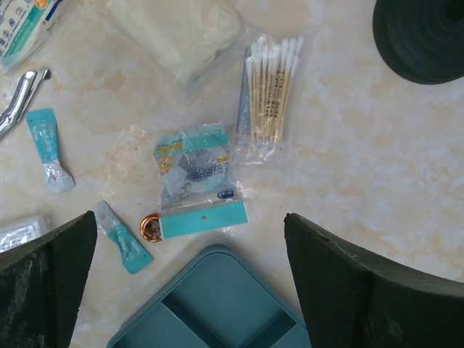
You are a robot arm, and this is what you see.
So is the swab pack at [267, 90] left of the fingers, or right of them?
(A) right (B) left
Answer: A
Report the distance the sachet at [199, 177] lies ahead of the fingertips along the gripper's heading.
(A) 0.095 meters (B) 0.153 meters
Answer: A
Sideways adjustment for the sachet at [199, 177]?
Answer: right by 0.005 meters
Along the line the hand is pointing, how far ahead of the fingertips does the swab pack at [267, 90] lie?
(A) 0.097 meters (B) 0.151 meters (C) 0.235 meters
Answer: B
